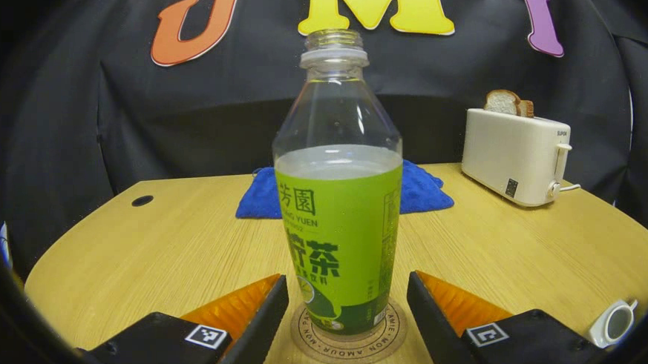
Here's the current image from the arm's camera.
More than 14 cm between the camera and the surface at x=543, y=190? Answer yes or no.
yes
The surface at x=447, y=173 to the surface at x=338, y=173, how far? Round it. Answer in a sentence.
From the surface at x=447, y=173 to the surface at x=338, y=173 it is 42 cm.
What is the range offset of the surface at x=208, y=101 behind the surface at x=338, y=173? Round it. Answer in a sentence.
Behind the surface at x=338, y=173, at a greater camera distance, sits the surface at x=208, y=101, by 35 cm.
Any idea how far the surface at x=208, y=101 is from the surface at x=266, y=125? Round it. Answer in a sentence.
The distance from the surface at x=208, y=101 to the surface at x=266, y=125 is 15 cm.
Depth of the surface at x=386, y=196 from the viewer? Round it. Answer in a sentence.
The scene depth at the surface at x=386, y=196 is 9 cm.
distance camera the surface at x=370, y=119
Round it. Answer in a sentence.
In camera coordinates, the surface at x=370, y=119 has a depth of 9 cm.
Estimate the true distance between the surface at x=543, y=190 and the surface at x=370, y=119. Round it. Answer in a sentence.
Going straight from the surface at x=543, y=190 to the surface at x=370, y=119 covers 34 cm.
